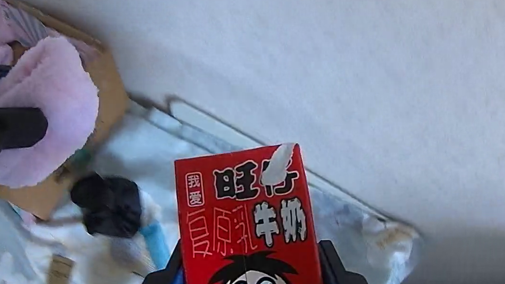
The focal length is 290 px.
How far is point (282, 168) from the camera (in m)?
0.103
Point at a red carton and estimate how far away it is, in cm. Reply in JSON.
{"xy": [247, 234], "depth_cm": 9.5}
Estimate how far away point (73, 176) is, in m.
0.280
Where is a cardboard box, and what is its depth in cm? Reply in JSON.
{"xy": [59, 180], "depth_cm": 26.6}
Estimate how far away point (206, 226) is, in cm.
9.6
